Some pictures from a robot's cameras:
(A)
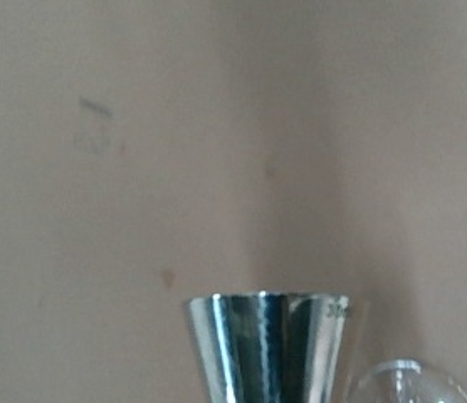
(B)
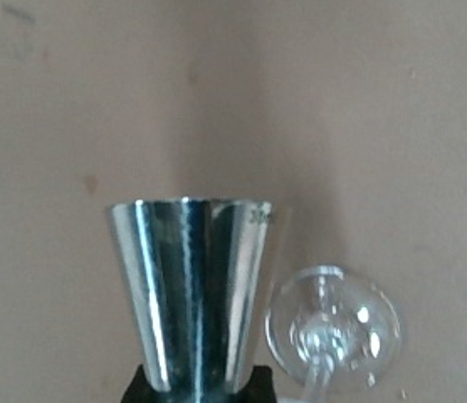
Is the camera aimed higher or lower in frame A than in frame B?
higher
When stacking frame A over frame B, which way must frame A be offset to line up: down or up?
up
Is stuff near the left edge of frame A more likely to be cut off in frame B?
yes
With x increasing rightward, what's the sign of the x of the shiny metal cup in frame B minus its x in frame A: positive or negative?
negative
